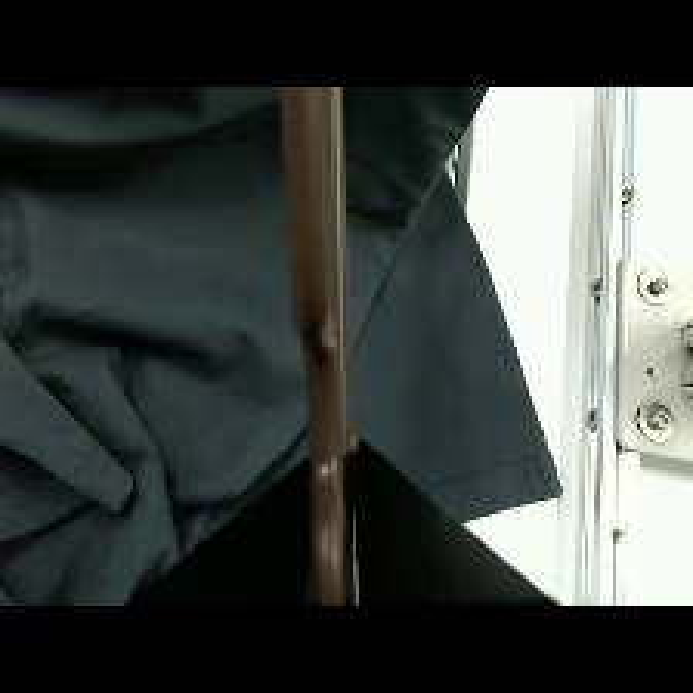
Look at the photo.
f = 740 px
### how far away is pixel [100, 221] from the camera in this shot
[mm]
Roughly 309 millimetres.

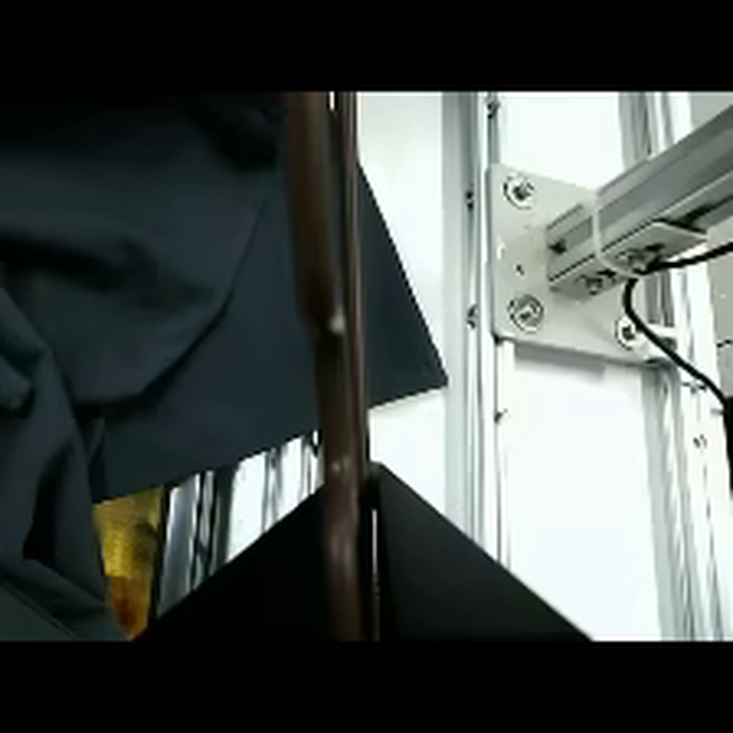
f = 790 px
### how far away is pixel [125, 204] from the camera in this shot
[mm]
Roughly 339 millimetres.

